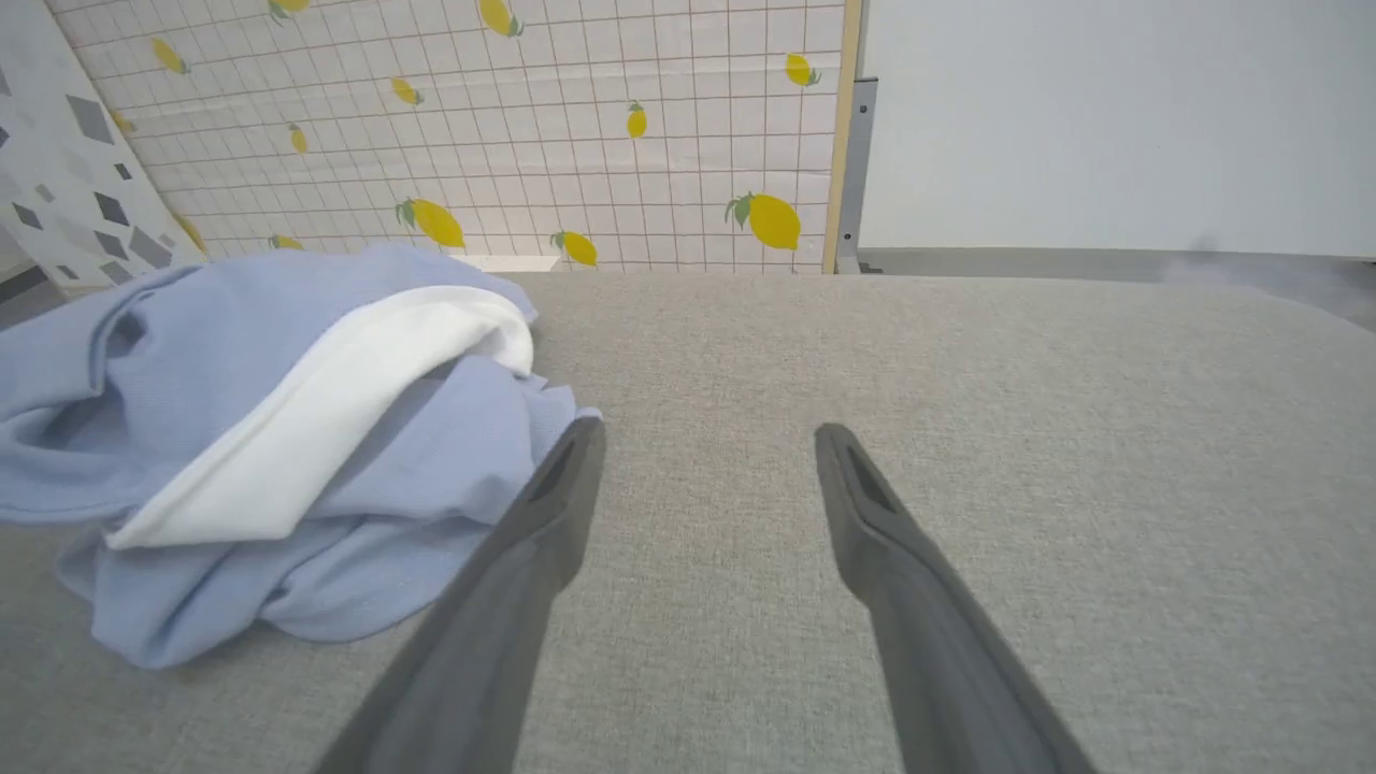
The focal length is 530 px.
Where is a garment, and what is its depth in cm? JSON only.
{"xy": [251, 420], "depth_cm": 16.1}
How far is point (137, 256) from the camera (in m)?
1.069
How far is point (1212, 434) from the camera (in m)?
0.232
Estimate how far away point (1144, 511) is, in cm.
20.0
